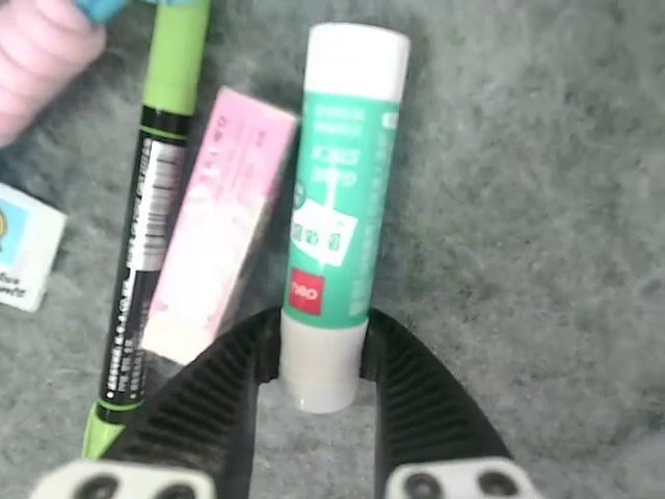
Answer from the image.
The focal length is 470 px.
Query: Estimate the camera's range to pixel column 477, row 425. I need it in centimetres.
Result: around 8.8 cm
Query: How much distance lies between pixel column 636, row 308 and pixel column 58, row 181, point to point, in centimetres?
Result: around 14.6 cm
Query: Of pixel column 289, row 482 and pixel column 42, row 166, is the latter farther from the camera?
Result: no
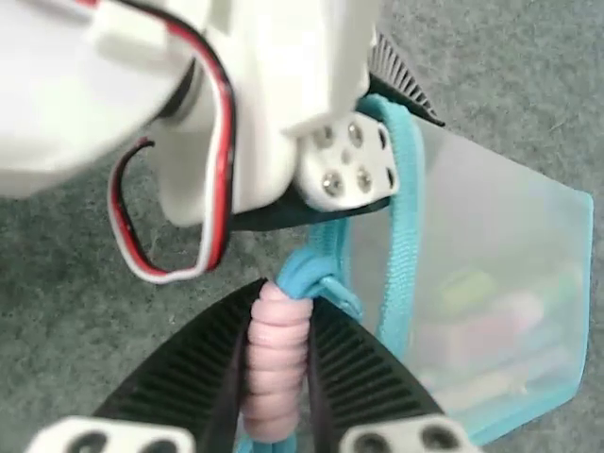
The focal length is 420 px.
Query: Estimate the camera's range to pixel column 369, row 172. I need it in centimetres.
Result: around 10.0 cm
Query: How much distance lies between pixel column 132, row 77 and pixel column 268, row 429, point to point, in centimetres?
Result: around 8.7 cm
Query: Of pixel column 48, row 268 and pixel column 149, row 69, is the latter farther from the camera?
Result: no
